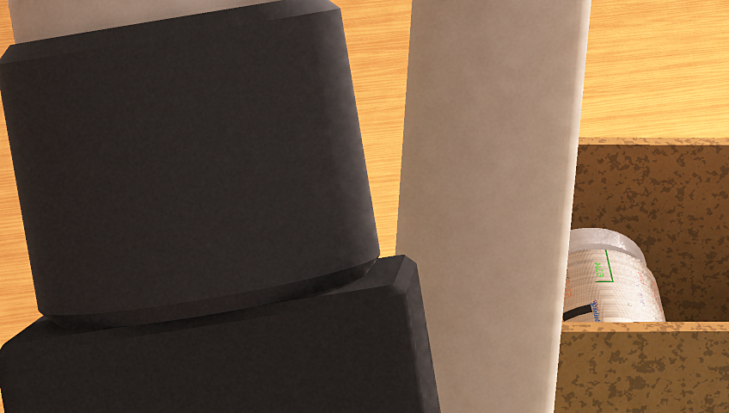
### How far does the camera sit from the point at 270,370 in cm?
46

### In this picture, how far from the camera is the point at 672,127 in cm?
354

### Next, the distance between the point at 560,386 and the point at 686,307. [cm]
23

